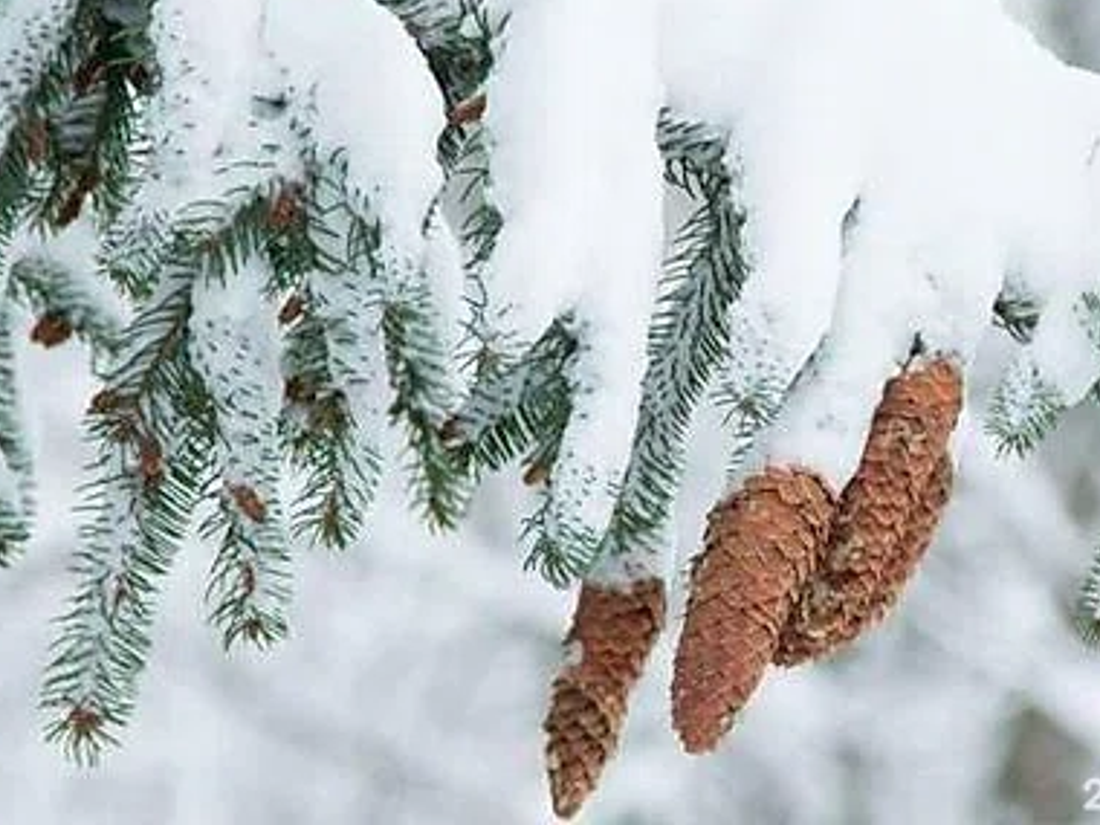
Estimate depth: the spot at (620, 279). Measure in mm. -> 1328 mm.
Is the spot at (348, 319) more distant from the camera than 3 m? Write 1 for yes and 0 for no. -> 0
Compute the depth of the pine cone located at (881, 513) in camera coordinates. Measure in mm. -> 1327 mm.
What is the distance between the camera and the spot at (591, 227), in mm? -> 1315 mm.
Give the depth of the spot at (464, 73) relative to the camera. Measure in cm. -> 140.4 cm.
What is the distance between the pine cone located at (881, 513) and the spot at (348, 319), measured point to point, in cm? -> 19.8 cm.
